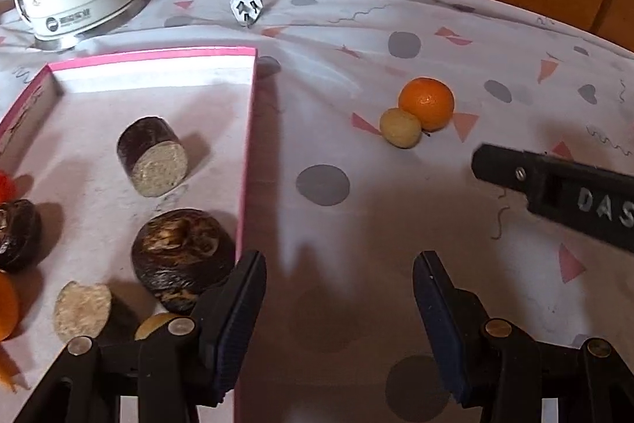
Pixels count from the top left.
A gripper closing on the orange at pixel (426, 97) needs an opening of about 3.9 centimetres.
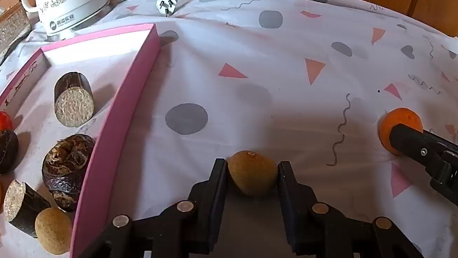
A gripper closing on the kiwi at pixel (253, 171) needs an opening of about 2.5 centimetres.
